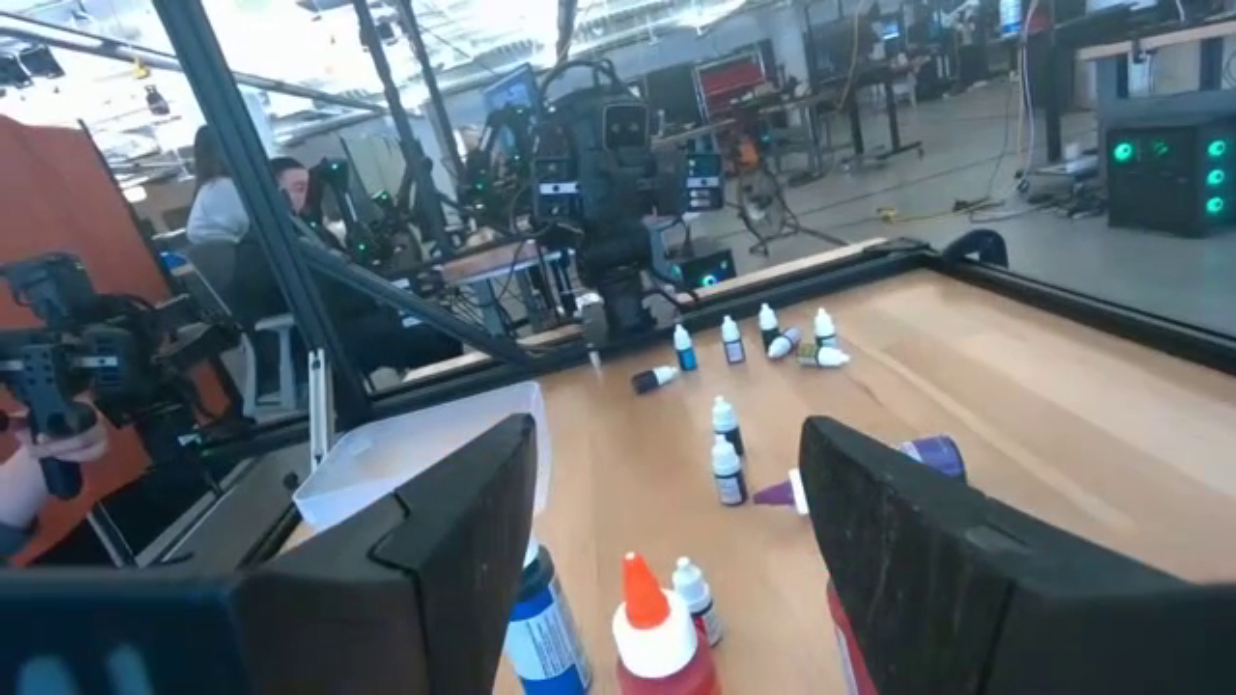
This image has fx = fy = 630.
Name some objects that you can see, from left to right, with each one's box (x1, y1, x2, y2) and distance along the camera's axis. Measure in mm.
translucent plastic bin: [294, 382, 552, 531], 562 mm
blue bottle: [504, 535, 593, 695], 287 mm
red bottle with orange cap: [612, 552, 722, 695], 205 mm
computer monitor: [811, 17, 881, 79], 4453 mm
black computer tower: [1105, 116, 1236, 237], 2769 mm

